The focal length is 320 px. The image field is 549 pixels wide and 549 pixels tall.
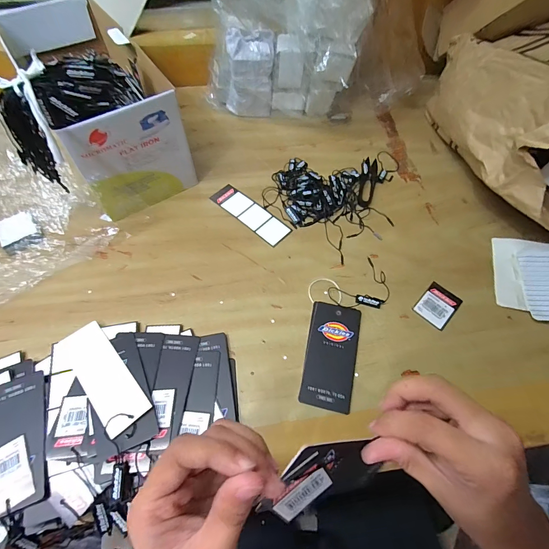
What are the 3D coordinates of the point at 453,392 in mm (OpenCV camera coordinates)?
(103, 68, 183)

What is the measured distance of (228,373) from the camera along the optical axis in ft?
1.036

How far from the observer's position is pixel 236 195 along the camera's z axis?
440 millimetres

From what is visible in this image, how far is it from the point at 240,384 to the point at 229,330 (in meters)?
0.056

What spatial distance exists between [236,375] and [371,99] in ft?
1.645

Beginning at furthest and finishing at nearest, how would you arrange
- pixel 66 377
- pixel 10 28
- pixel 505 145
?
pixel 10 28 → pixel 505 145 → pixel 66 377

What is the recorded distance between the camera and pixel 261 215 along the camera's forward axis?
422mm

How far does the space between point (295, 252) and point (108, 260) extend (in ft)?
0.744

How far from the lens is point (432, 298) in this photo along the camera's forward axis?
364mm

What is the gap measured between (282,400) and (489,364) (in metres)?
0.218

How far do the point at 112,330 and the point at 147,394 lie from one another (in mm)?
83

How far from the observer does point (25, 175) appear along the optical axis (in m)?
0.372

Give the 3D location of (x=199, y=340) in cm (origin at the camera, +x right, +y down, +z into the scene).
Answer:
(-7.8, 6.9, 33.1)

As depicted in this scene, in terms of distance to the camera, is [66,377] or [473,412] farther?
[66,377]

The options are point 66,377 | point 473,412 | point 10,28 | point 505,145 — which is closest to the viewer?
point 473,412

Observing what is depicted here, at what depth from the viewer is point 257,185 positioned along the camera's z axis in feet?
1.478

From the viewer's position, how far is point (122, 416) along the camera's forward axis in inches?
10.80

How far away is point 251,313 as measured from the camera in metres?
0.352

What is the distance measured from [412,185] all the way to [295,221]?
0.605 ft

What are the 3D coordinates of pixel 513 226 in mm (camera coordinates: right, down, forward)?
(316, -63, 420)

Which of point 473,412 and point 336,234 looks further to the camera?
point 336,234

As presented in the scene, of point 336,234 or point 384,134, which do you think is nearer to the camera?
point 336,234

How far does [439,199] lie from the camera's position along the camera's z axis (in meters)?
0.444
